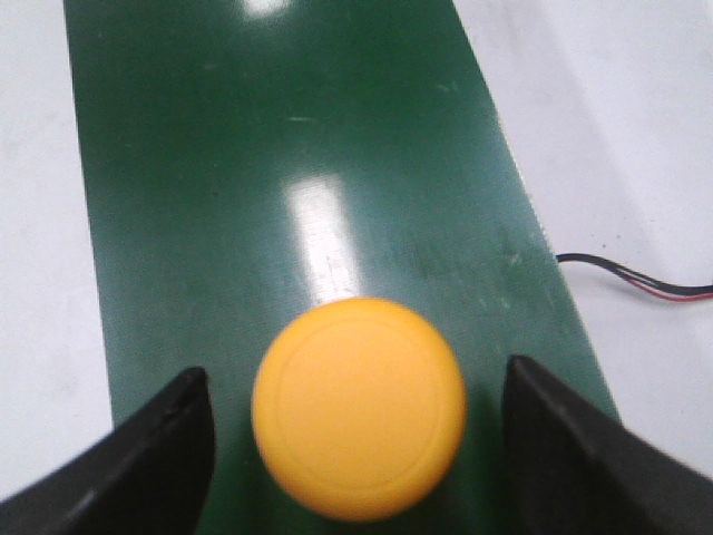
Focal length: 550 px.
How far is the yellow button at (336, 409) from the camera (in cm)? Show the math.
True span ≈ 4.1 cm
Edge pixels: (252, 409), (465, 409)
Span in the image = 465 - 252 = 213 px
Depth = focal length × true span / span in the image = 550 × 4.1 / 213 = 10.6 cm
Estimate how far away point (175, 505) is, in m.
0.090
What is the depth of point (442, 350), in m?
0.107
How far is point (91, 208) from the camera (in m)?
0.191
